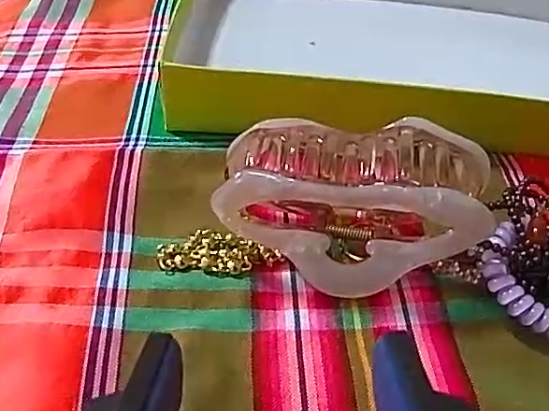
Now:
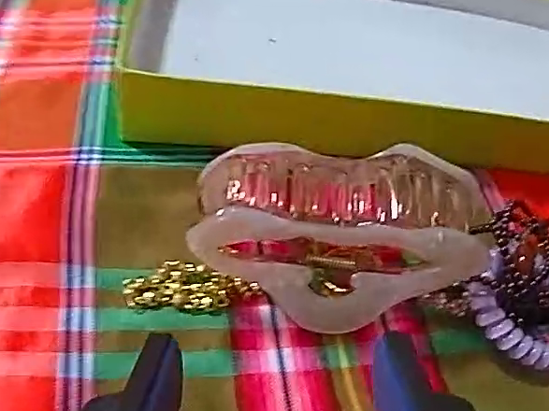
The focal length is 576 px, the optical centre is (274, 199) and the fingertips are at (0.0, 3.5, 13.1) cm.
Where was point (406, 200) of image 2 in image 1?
[409, 166]
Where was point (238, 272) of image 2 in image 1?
[262, 239]
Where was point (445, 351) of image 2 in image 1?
[460, 320]
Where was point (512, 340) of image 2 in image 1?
[522, 306]
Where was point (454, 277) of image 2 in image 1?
[465, 244]
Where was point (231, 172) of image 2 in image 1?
[251, 144]
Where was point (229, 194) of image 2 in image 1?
[247, 161]
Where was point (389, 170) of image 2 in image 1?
[395, 140]
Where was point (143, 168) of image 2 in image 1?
[185, 152]
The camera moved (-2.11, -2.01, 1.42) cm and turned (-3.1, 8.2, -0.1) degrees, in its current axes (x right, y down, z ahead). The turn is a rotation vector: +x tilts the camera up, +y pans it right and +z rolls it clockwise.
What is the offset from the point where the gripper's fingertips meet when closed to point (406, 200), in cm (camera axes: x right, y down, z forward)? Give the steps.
Match in image 1: (409, 166)
Lens distortion: small
With the camera's turn undone = (409, 166) rotated by (3.1, -8.2, 0.1) degrees = (325, 136)
Parallax in x = 325 − 406 = -81 px
Pixels from centre = 325 − 274 = 51 px
Depth = (focal length × move right − pixels from centre × move ahead) ÷ parallax = (576 × (-2.11) − 51 × 1.42) ÷ (-81) = (-1215.36 − 72.42) ÷ (-81) = -1287.78 ÷ (-81) = 15.9 cm
Right of the camera = (x − centre x) × depth ÷ focal length = (406 − 274) × 15.9 ÷ 576 = 3.6 cm
Down from the camera = (y − centre y) × depth ÷ focal length = (200 − 199) × 15.9 ÷ 576 = 0.0 cm
Offset = (right, down, depth) − fingertips = (3.6, 0.0, 15.9) − (0.0, 3.5, 13.1) = (3.6, -3.5, 2.8) cm
Between the fingers? no
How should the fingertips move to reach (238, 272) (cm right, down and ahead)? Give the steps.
Match in image 1: (262, 239)
Lens distortion: small
With the camera's turn undone = (262, 239) rotated by (3.1, -8.2, 0.1) degrees = (179, 208)
Parallax in y = 208 − 272 = -64 px
Pixels from centre = 208 − 199 = 9 px
Depth = (focal length × move down − pixels from centre × move ahead) ÷ parallax = (576 × (-2.01) − 9 × 1.42) ÷ (-64) = (-1157.76 − 12.78) ÷ (-64) = -1170.54 ÷ (-64) = 18.3 cm
Right of the camera = (x − centre x) × depth ÷ focal length = (238 − 274) × 18.3 ÷ 576 = -1.1 cm
Down from the camera = (y − centre y) × depth ÷ focal length = (272 − 199) × 18.3 ÷ 576 = 2.3 cm
Offset = (right, down, depth) − fingertips = (-1.1, 2.3, 18.3) − (0.0, 3.5, 13.1) = (-1.1, -1.2, 5.2) cm
Between the fingers? no
